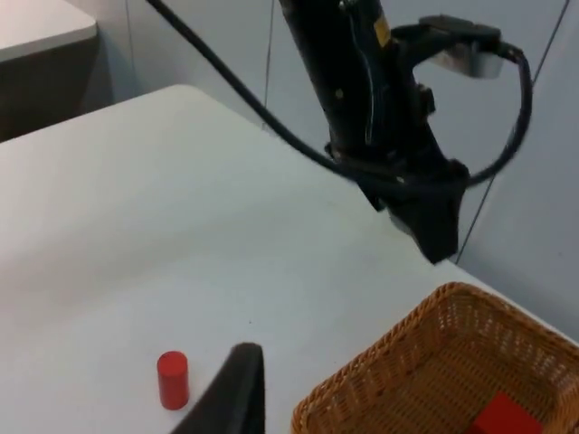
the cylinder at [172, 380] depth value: 20.3 inches
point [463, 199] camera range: 28.9 inches
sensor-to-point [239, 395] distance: 3.5 inches
